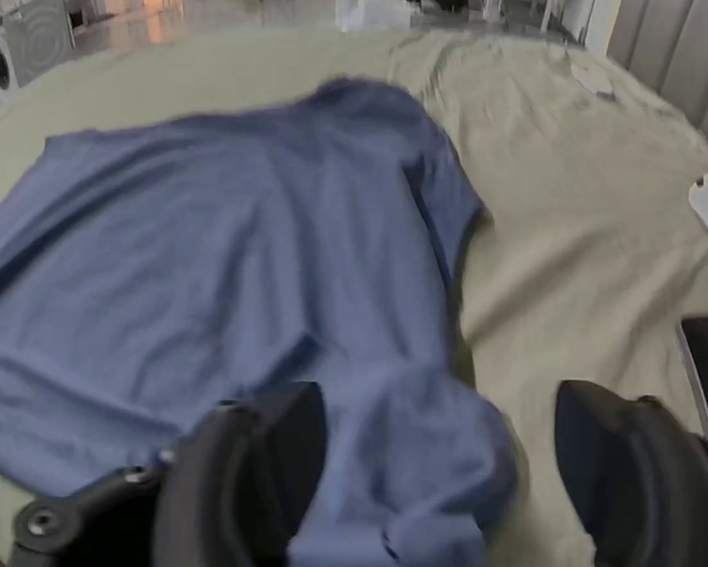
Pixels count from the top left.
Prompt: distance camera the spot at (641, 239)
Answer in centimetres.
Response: 28.5

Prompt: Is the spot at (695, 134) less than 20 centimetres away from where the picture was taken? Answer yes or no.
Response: no

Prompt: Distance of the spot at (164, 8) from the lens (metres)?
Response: 4.475

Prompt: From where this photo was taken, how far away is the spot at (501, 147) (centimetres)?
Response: 39.4

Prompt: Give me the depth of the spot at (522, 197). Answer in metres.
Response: 0.334

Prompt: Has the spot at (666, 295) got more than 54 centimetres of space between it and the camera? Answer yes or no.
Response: no

